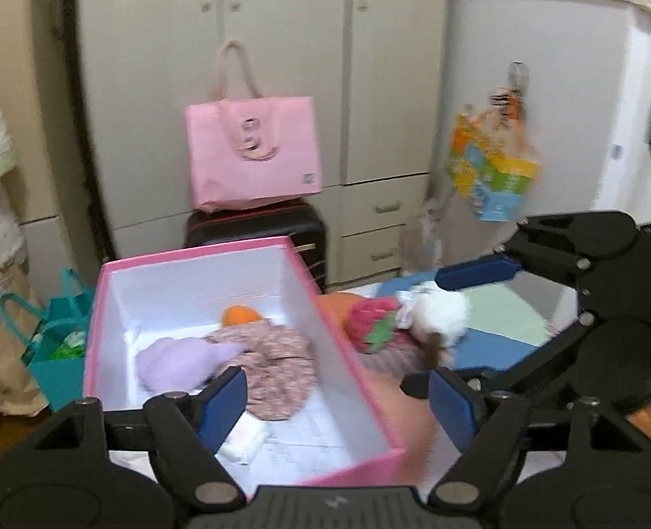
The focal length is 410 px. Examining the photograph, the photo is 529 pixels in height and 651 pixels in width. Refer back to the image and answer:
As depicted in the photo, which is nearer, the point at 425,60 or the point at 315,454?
the point at 315,454

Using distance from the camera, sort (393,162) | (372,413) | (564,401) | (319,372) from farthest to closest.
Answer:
(393,162)
(319,372)
(372,413)
(564,401)

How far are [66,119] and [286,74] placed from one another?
0.70 meters

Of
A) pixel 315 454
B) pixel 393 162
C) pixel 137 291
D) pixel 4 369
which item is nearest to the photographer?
pixel 315 454

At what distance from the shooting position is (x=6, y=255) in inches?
35.63

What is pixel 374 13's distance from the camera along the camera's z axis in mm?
1007

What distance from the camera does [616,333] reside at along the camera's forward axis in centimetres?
14.5

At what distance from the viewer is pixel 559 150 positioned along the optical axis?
0.85 m

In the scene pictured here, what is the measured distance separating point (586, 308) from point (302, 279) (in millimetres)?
275

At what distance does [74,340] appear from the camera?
0.90 meters

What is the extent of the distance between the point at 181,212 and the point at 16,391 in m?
0.68

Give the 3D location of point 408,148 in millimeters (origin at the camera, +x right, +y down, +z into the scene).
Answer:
(271, -384, 1299)

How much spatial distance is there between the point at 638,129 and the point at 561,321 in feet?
1.79

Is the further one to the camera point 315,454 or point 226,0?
point 226,0

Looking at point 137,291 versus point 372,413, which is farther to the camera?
point 137,291

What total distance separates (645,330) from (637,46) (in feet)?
2.77

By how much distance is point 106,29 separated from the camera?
752 millimetres

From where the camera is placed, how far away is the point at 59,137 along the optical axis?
0.99 metres

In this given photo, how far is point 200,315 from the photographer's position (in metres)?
0.47

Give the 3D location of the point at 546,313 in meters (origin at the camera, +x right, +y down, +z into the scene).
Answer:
(0.595, 0.128, 0.989)

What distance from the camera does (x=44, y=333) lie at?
86.9 centimetres

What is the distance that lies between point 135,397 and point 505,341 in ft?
1.43

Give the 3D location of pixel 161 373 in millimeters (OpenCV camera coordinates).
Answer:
(-151, 99, 347)
